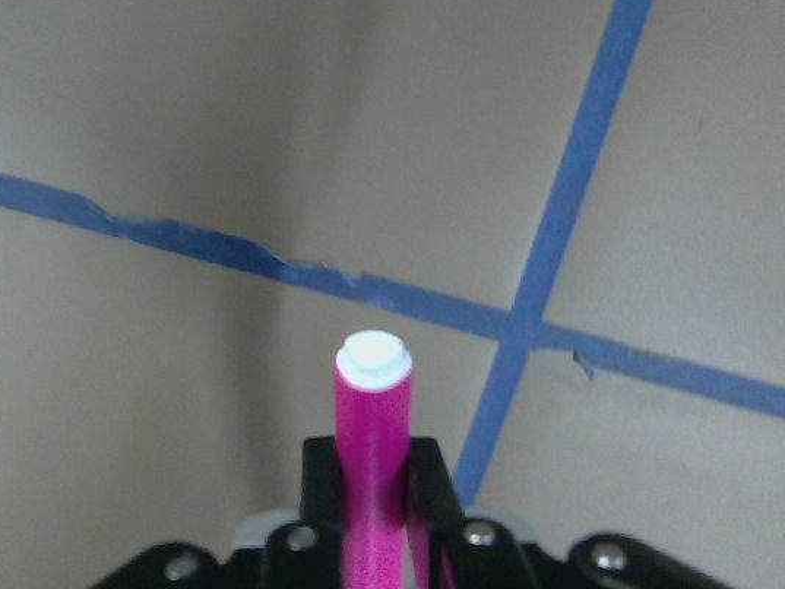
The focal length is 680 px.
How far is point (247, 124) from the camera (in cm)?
19.5
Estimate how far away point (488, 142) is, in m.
0.195
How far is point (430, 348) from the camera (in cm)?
21.1
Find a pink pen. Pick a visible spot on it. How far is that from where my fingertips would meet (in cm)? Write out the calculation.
Where the fingertips would meet: pixel (371, 487), depth: about 16.0 cm
Pink pen: pixel (373, 458), depth: about 14.4 cm
Forward = object depth - fingertip depth = 14.4 - 16.0 = -1.6 cm
Right of the fingertips: about -0.1 cm
Down from the fingertips: about -1.2 cm
Distance = sqrt(forward^2 + right^2 + down^2) = sqrt((-1.6)^2 + (-0.1)^2 + (-1.2)^2) = 2.0 cm
